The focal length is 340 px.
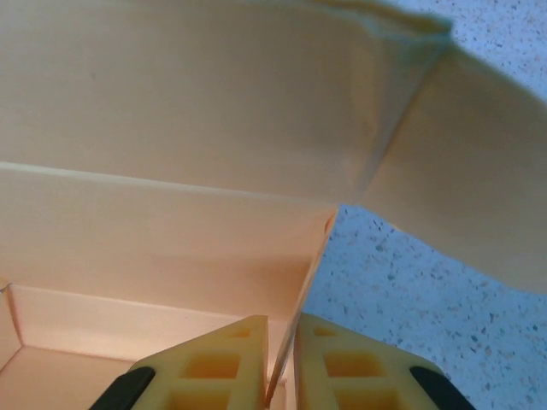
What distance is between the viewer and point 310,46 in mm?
53

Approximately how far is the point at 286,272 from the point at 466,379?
13.1 cm

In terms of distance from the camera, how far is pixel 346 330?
79mm

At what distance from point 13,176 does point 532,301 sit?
234 mm

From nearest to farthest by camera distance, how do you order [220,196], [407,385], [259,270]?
[407,385], [220,196], [259,270]

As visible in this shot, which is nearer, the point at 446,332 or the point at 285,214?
the point at 285,214

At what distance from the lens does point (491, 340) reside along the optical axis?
0.172m

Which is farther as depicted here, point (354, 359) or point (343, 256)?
point (343, 256)

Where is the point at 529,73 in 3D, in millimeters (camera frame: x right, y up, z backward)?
(185, 98, -240)

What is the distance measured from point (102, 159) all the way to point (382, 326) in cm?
15.8

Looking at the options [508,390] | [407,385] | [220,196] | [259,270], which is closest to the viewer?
[407,385]

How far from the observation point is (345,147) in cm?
6.6

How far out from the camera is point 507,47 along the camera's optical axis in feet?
0.822

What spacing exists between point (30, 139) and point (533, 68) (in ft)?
1.011

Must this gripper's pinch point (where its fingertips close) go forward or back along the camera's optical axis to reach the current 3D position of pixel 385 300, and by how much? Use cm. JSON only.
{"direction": "forward", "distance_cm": 8.9}

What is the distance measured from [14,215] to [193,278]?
56mm

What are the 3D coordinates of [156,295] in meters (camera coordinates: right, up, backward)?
(-0.044, -0.032, -0.124)

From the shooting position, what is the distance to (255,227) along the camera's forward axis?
87 mm

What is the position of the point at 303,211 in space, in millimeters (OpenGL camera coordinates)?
(7, -1, -80)

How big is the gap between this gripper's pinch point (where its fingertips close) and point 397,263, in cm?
11.8

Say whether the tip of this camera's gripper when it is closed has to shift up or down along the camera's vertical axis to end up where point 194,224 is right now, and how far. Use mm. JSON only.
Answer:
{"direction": "up", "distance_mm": 30}

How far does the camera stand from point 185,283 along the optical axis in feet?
0.377

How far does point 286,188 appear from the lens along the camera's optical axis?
75mm

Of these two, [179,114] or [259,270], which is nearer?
[179,114]

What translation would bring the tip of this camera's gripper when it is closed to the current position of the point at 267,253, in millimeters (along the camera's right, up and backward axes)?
(-4, 22, -2)

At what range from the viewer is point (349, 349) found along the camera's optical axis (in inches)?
2.78
